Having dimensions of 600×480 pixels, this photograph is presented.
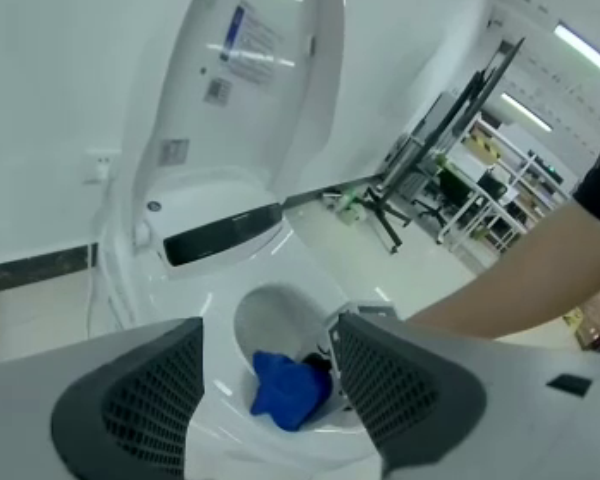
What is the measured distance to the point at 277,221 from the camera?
529 millimetres

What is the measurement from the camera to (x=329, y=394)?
34.6 centimetres

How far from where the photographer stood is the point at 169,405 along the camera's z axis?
7.3 cm

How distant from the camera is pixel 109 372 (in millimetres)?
51
